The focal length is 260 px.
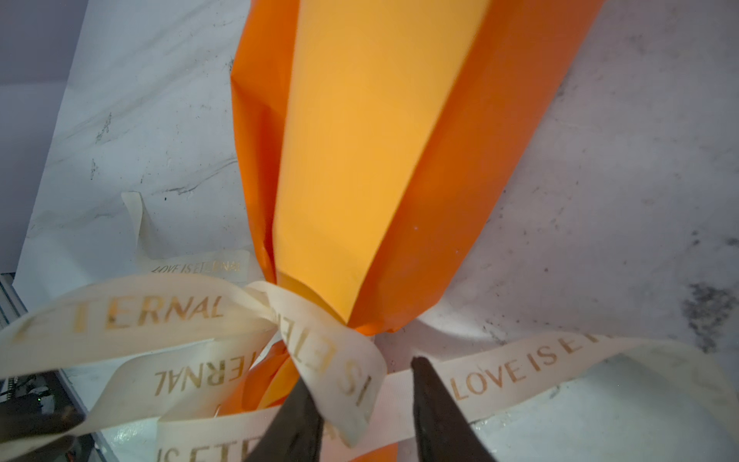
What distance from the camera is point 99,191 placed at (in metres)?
0.34

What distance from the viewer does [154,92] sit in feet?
1.01

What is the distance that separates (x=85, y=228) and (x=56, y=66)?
1.012 ft

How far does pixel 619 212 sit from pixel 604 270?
2.7 cm

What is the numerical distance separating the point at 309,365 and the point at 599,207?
149 millimetres

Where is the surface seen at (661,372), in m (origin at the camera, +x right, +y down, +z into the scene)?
(0.130, 0.061, 0.114)

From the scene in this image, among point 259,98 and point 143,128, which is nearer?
point 259,98

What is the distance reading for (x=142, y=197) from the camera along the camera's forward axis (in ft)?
0.97

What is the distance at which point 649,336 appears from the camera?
0.382ft

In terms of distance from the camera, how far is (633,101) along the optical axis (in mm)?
126

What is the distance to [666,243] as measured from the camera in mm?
117

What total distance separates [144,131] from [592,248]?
0.43 metres

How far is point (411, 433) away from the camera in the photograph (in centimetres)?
12.1

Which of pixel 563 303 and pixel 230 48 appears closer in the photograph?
pixel 563 303

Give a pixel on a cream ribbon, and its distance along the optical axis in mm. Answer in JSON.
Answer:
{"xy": [327, 343], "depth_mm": 81}

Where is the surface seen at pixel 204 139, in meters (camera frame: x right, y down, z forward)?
(-0.160, -0.079, 0.260)

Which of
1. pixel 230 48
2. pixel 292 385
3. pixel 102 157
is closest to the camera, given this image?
pixel 292 385

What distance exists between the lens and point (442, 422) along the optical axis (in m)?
0.06
